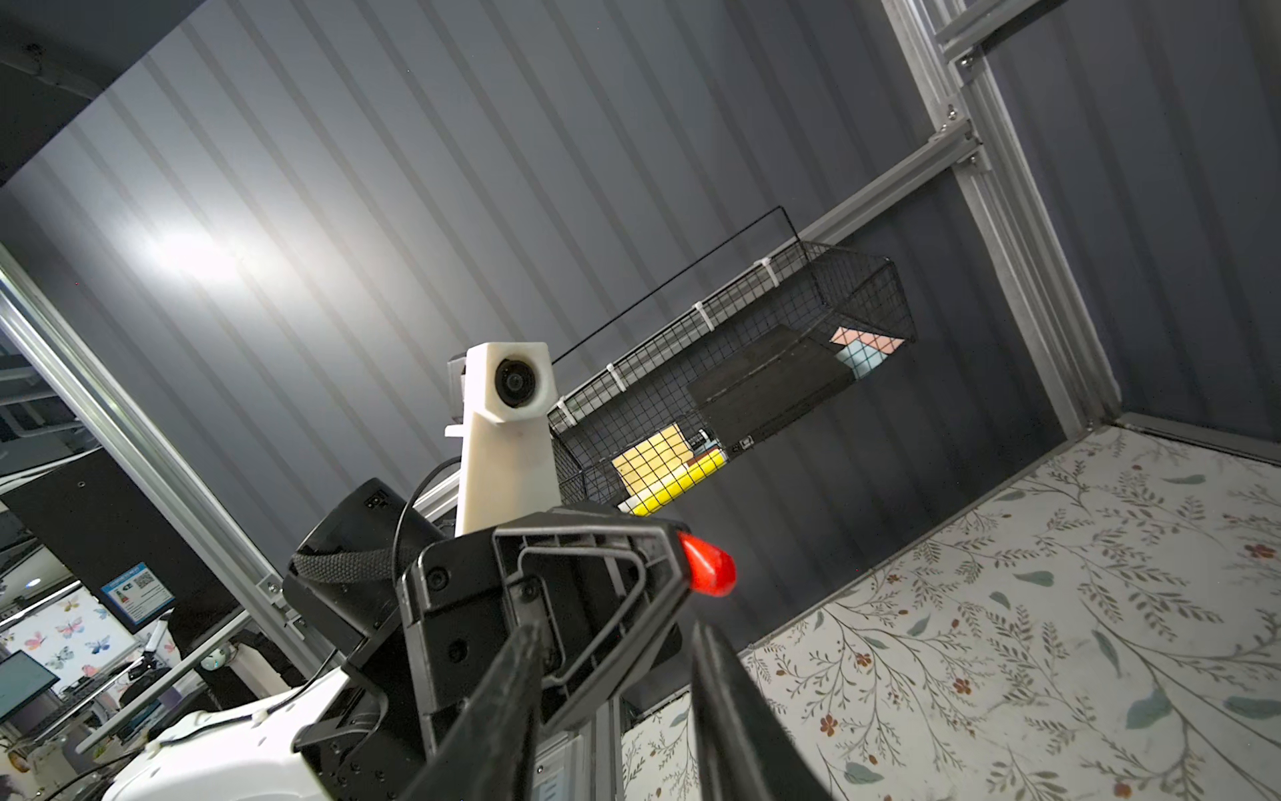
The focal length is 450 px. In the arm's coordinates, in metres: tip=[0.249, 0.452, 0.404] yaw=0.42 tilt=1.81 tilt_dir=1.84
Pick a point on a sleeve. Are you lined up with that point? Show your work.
Sleeve: pixel (708, 565)
Where the gripper would land if lowered vertically: below the image
Error right in the image ≈ 0.022 m
Error up in the image ≈ 0.015 m
Image right, in the arm's axes = (cos(yaw), sin(yaw)) = (cos(0.42), sin(0.42)) = (0.913, 0.408)
Image up, in the arm's axes = (-sin(yaw), cos(yaw)) = (-0.408, 0.913)
Move = error right · image right + error up · image up = 0.022 · (0.913, 0.408) + 0.015 · (-0.408, 0.913) = (0.014, 0.023) m
Target = tip + move = (0.249, 0.452) + (0.014, 0.023) = (0.263, 0.475) m
Distance to move = √(0.014² + 0.023²) = 0.027 m
Lined up (within 0.02 m)? 0.027 ≥ 0.02, so no
